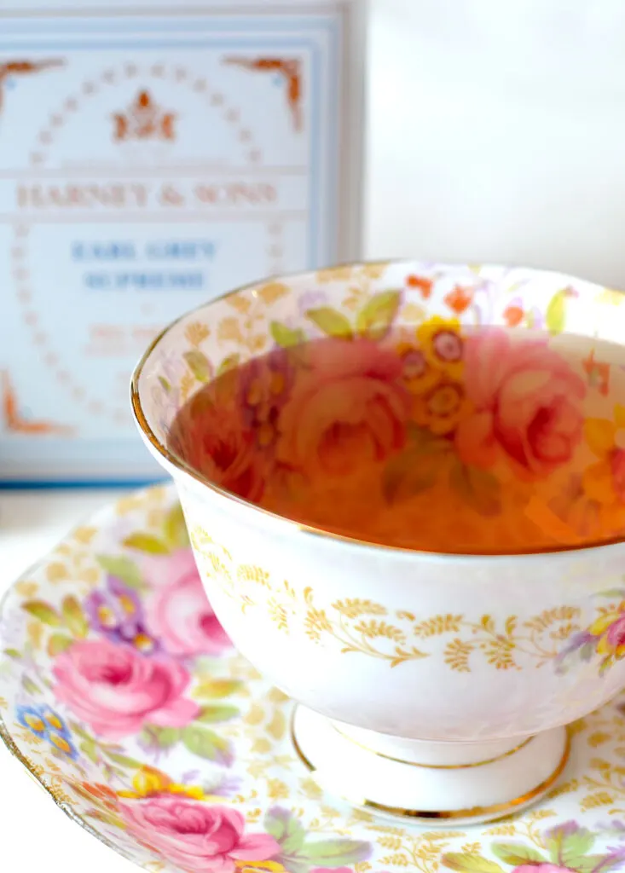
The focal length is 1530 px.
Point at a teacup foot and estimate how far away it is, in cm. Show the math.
Position in the image: (434, 779)
Endpoints: (298, 754), (554, 783)
Apparent size = sqrt((554 - 298)**2 + (783 - 754)**2) = 258 px
Physical size ~ 4.1 cm
Depth = focal length * physical size / apparent size = 1530 * 4.1 / 258 = 24.3 cm
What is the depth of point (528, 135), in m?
0.31
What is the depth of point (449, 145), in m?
0.31
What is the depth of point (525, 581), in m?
0.20
